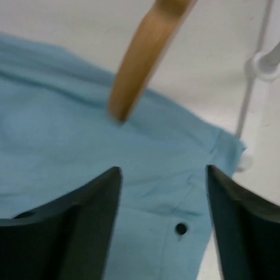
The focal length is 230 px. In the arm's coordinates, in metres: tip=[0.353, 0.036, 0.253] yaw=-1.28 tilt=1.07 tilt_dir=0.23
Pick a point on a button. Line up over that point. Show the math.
Button: pixel (182, 229)
Spot straight below the gripper: (151, 180)
Gap right in the image ≈ 0.047 m
Gap up in the image ≈ -0.076 m
Image right, in the arm's axes = (cos(yaw), sin(yaw)) = (cos(-1.28), sin(-1.28)) = (0.287, -0.958)
Image up, in the arm's axes = (-sin(yaw), cos(yaw)) = (0.958, 0.287)
Move = gap right × image right + gap up × image up = 0.047 × (0.287, -0.958) + (-0.076) × (0.958, 0.287) = (-0.059, -0.067) m
Goal = tip + move = (0.353, 0.036) + (-0.059, -0.067) = (0.294, -0.031) m
Length of the move = √((-0.059)² + (-0.067)²) = 0.089 m
Lined up to begin with (within 0.02 m)? 0.089 ≥ 0.02, so no
